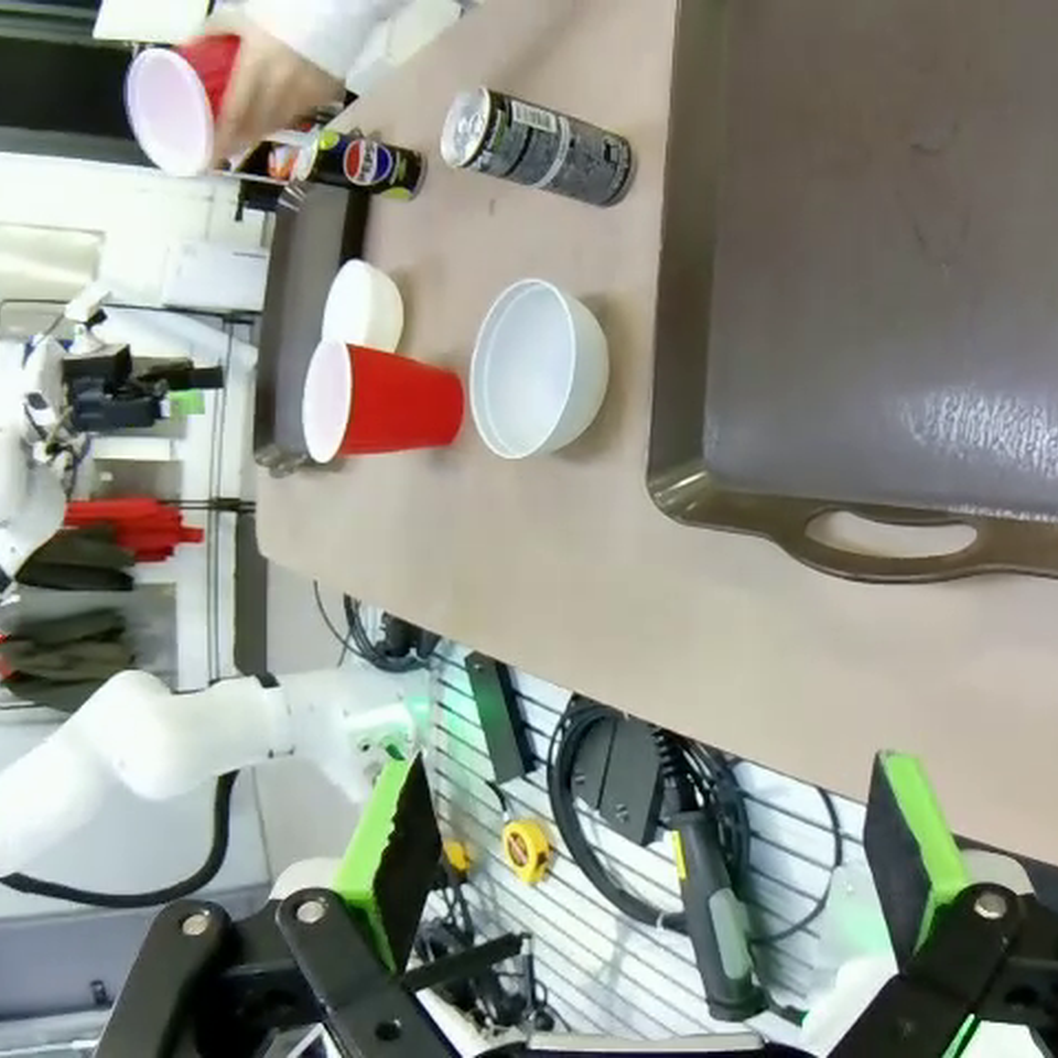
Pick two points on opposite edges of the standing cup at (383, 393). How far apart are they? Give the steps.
Real span ≈ 7.8 cm
Edges: (383, 351), (383, 452)
Span in the image = 452 − 351 = 101 px
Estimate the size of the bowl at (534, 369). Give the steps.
Real span ≈ 11.4 cm
Edges: (537, 278), (537, 452)
Span in the image = 452 − 278 = 174 px
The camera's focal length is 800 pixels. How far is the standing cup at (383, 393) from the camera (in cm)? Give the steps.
Depth = focal length × real span / span in the image = 800 × 7.8 / 101 = 61.8 cm
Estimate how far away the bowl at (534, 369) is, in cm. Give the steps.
Depth = focal length × real span / span in the image = 800 × 11.4 / 174 = 52.4 cm
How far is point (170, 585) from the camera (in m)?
3.55
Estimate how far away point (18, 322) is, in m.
2.88
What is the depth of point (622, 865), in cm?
71.3
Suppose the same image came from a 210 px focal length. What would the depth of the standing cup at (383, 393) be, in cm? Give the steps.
Depth = focal length × real span / span in the image = 210 × 7.8 / 101 = 16.2 cm
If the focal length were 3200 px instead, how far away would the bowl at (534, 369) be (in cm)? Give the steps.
Depth = focal length × real span / span in the image = 3200 × 11.4 / 174 = 209.7 cm
